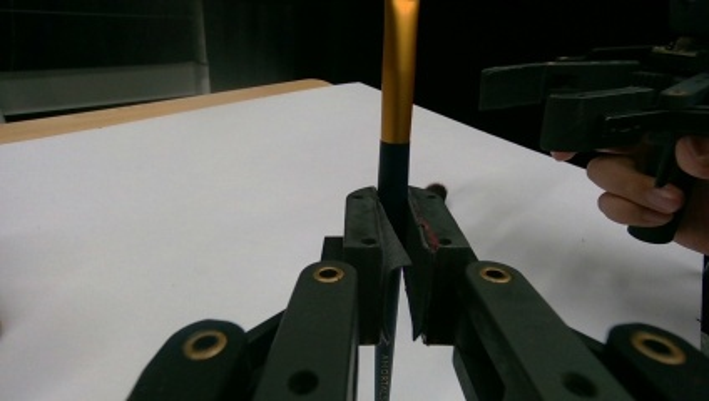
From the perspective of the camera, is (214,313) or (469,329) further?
(214,313)

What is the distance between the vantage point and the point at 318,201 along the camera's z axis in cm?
30.8

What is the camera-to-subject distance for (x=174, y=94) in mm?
1650

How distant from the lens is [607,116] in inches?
5.84

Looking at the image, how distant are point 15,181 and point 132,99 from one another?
1.499 metres

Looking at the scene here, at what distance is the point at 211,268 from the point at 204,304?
1.18 inches

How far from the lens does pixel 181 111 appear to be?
0.465m

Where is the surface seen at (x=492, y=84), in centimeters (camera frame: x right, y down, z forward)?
(8.3, -7.0, 21.7)

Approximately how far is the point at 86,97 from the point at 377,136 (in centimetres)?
148.3

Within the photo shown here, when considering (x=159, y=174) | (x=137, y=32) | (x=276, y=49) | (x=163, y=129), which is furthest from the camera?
(x=276, y=49)

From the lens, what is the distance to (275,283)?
0.744 ft

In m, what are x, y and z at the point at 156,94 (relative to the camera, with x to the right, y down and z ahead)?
(-0.876, -0.471, 1.591)

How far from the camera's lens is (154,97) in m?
1.597

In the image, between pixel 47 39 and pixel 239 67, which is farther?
pixel 239 67

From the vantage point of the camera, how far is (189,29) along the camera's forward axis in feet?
5.112

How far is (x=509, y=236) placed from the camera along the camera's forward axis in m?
0.306

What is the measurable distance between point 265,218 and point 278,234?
0.022 metres

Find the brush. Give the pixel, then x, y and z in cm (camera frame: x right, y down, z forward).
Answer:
[398,76], at (0.9, -2.7, 7.7)
